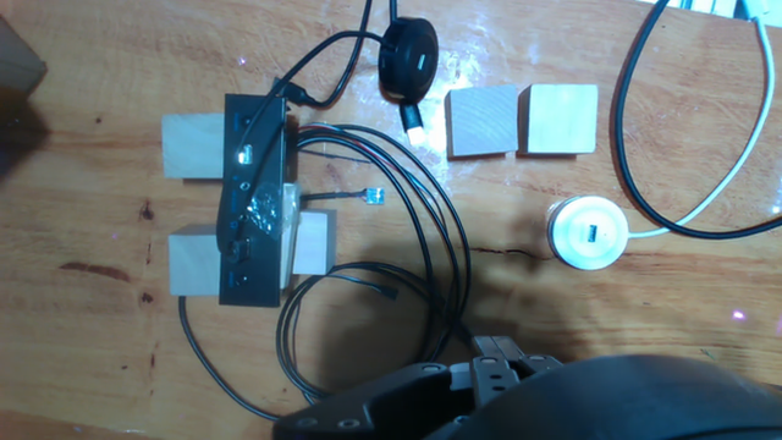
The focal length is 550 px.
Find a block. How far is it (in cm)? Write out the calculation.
Location: (482, 108)
Opposite edges: (446, 123), (517, 119)
Apparent span = √((517 - 446)² + (123 - 119)²) = 71 px
Physical span ≈ 5.2 cm
Distance = focal length · physical span / apparent span = 550 · 5.2 / 71 = 40.3 cm
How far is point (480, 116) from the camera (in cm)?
40.7
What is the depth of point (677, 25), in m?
0.45
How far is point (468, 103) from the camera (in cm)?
40.6
